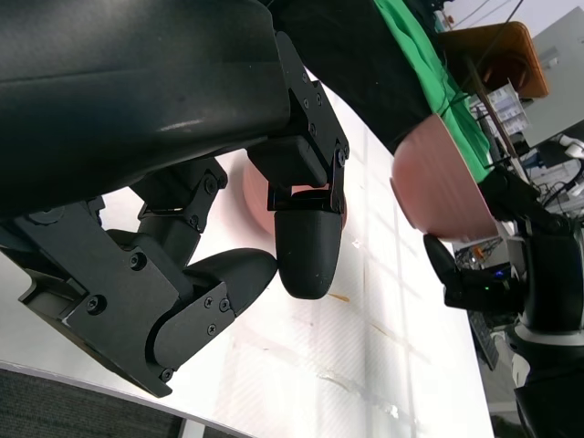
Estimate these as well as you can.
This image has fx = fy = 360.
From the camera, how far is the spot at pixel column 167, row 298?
The spot at pixel column 167, row 298 has a depth from the camera of 0.093 meters.

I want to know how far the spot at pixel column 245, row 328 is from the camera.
The camera sees the spot at pixel column 245, row 328 at a depth of 0.289 meters.

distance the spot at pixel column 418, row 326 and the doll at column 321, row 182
I can't tell, because I don't see any doll.

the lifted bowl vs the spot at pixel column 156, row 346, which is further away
Depth comparison of the lifted bowl and the spot at pixel column 156, row 346: the farther is the lifted bowl.

